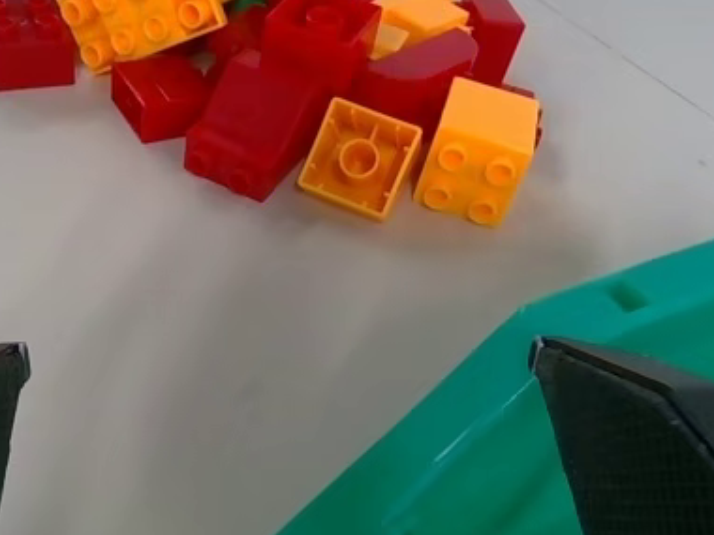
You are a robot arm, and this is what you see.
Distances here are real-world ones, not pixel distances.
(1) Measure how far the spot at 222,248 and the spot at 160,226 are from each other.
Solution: 22 mm.
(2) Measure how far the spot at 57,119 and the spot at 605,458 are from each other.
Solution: 240 mm.
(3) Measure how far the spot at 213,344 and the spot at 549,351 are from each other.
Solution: 128 mm.
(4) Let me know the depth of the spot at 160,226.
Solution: 242 mm.
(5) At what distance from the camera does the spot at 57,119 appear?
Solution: 268 mm.
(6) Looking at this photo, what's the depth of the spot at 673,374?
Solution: 84 mm.
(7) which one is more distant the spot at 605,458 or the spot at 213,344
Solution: The spot at 213,344.
